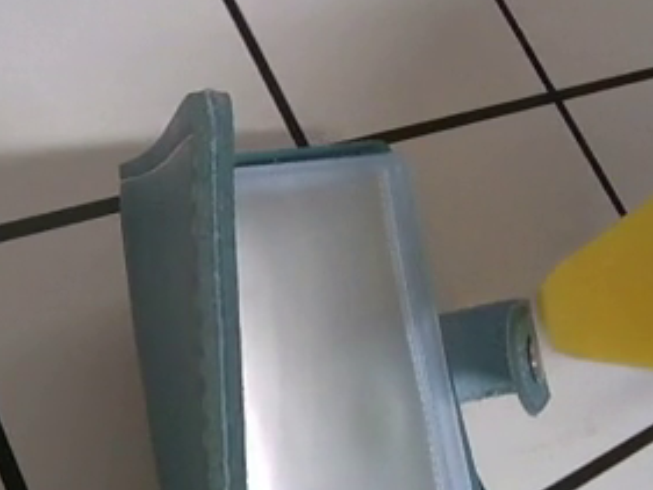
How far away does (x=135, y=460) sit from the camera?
0.18 meters

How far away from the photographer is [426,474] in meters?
0.18

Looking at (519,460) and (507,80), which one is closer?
(519,460)

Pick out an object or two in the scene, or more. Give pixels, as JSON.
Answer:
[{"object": "clear sleeves", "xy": [338, 384]}]

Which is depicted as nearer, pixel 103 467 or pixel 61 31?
pixel 103 467

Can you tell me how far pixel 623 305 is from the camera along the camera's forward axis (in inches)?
5.92

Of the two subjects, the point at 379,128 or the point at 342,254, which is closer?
the point at 342,254

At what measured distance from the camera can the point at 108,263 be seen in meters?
0.19

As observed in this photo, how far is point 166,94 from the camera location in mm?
220

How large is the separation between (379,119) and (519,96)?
0.185 feet

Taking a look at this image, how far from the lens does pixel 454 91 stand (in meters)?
0.27

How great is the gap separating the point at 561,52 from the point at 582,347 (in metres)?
0.17

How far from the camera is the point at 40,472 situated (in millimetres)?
167

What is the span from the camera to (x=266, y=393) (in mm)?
162

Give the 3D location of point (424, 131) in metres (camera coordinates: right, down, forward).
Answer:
(0.026, -0.031, 0.261)

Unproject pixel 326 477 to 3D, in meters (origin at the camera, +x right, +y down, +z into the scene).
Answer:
(0.000, 0.043, 0.168)

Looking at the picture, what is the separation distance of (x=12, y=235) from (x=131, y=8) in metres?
0.07

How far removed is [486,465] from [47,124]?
12.9cm
